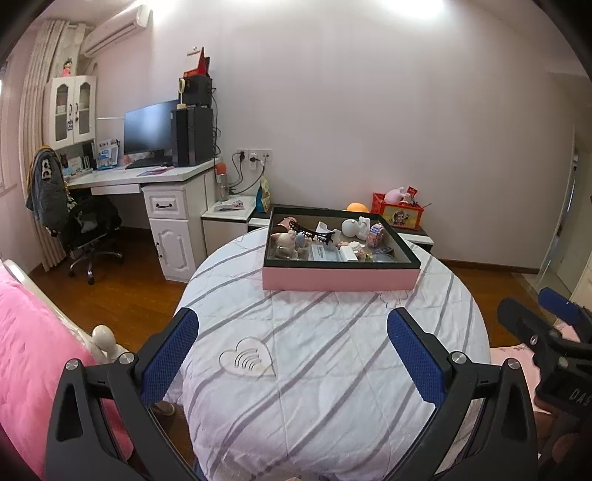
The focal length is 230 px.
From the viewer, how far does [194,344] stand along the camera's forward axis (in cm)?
25.9

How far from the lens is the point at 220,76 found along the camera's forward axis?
4.002 ft

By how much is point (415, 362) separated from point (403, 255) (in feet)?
1.297

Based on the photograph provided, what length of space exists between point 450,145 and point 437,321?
160.5 centimetres

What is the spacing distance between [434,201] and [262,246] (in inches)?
62.32

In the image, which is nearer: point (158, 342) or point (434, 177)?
point (158, 342)

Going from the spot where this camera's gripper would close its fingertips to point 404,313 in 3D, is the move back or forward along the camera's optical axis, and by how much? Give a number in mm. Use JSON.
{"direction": "back", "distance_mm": 34}

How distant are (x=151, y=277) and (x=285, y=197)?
1144 mm

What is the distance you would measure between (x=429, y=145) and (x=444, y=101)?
39.0 centimetres

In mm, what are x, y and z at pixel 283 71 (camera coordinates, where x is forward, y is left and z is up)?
(1194, 43, 1133)

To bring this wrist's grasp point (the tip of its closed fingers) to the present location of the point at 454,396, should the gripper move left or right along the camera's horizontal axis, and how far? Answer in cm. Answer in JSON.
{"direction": "right", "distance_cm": 5.0}

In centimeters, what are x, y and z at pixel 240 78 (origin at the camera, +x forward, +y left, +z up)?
(123.0, 33.9, 112.0)

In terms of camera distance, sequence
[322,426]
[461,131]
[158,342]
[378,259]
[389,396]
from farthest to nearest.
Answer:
[461,131], [378,259], [389,396], [322,426], [158,342]

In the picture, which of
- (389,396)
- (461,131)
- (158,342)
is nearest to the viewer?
(158,342)

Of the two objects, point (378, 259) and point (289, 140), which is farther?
point (289, 140)

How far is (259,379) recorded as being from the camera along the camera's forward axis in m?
0.226

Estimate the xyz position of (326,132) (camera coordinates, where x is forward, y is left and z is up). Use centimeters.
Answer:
(137.4, -23.7, 73.5)

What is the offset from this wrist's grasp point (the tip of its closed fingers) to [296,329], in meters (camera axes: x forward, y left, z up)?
(0.170, -0.009, -0.085)

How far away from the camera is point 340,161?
1.458 metres

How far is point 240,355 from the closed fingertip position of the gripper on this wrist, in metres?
0.173

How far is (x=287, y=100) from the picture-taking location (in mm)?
1288

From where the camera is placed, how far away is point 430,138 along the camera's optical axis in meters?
1.283

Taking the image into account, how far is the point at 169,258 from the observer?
1310mm

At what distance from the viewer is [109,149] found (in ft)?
4.823

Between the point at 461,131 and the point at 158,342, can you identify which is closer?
the point at 158,342

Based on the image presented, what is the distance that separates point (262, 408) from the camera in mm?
195

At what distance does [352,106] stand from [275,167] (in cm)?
68.1
